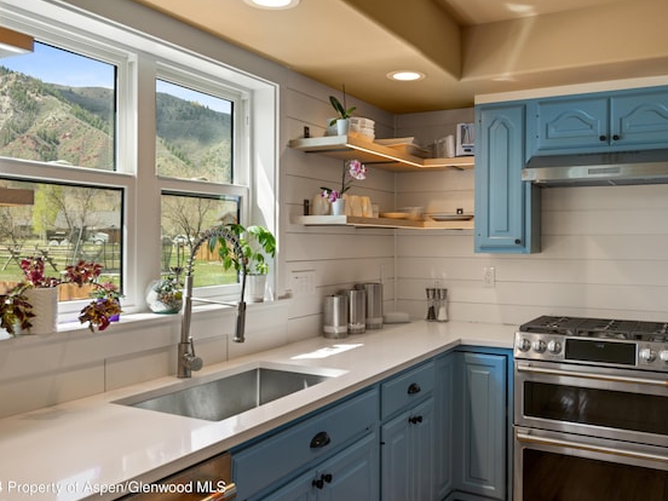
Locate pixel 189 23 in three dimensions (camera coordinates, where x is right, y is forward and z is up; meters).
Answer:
(-0.55, 2.48, 0.86)

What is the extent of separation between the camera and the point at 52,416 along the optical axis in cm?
188

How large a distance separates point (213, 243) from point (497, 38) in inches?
68.1

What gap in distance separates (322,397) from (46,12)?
4.91 ft

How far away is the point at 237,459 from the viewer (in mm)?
1724

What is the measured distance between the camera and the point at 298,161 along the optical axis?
3.18m

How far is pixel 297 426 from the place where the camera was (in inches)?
77.8

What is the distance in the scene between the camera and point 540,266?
12.1 feet

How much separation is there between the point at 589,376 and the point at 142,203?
6.90ft

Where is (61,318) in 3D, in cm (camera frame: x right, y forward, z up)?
(-90, 217, -23)

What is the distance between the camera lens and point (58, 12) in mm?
2068

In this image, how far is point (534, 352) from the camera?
3.08m

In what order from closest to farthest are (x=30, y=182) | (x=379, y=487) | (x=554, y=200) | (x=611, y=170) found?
(x=30, y=182) → (x=379, y=487) → (x=611, y=170) → (x=554, y=200)

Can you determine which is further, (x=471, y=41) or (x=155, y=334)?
(x=471, y=41)

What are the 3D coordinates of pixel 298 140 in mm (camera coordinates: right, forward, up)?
(-168, 3070, 516)

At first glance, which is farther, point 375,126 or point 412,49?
point 375,126

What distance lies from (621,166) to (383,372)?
1.52 meters

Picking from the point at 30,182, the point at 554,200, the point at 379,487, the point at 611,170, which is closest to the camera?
the point at 30,182

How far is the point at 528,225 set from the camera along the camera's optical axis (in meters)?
3.44

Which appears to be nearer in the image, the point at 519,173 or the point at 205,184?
the point at 205,184

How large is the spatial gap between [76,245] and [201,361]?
0.59 metres

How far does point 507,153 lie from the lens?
11.4 ft

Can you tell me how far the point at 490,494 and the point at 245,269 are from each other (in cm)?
179
